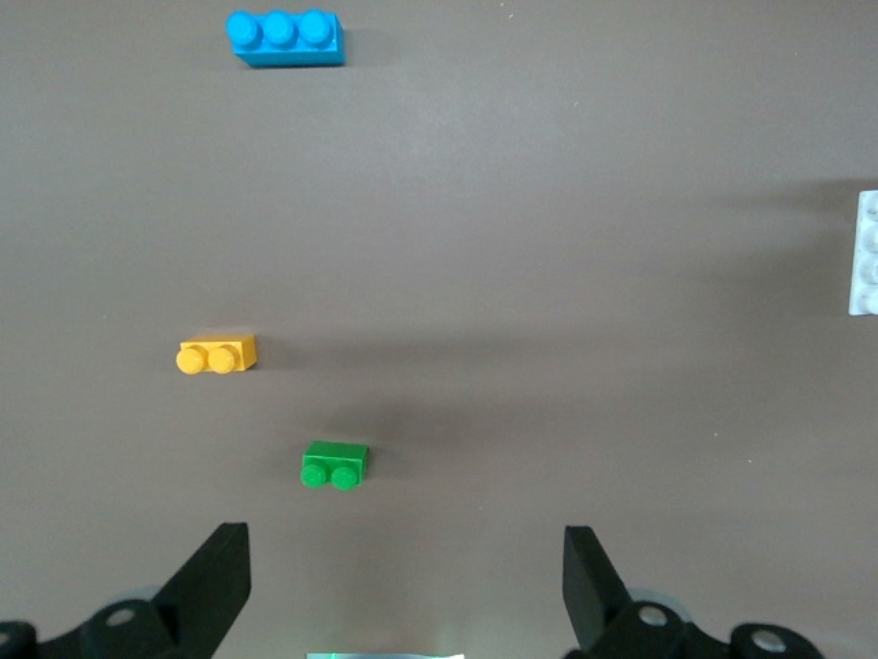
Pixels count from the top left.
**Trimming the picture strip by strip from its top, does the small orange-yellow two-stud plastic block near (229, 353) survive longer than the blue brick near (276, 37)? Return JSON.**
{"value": "yes"}

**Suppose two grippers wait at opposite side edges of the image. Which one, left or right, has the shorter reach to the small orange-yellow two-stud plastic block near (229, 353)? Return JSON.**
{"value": "left"}

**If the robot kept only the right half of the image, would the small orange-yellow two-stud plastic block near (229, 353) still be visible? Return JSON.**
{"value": "no"}

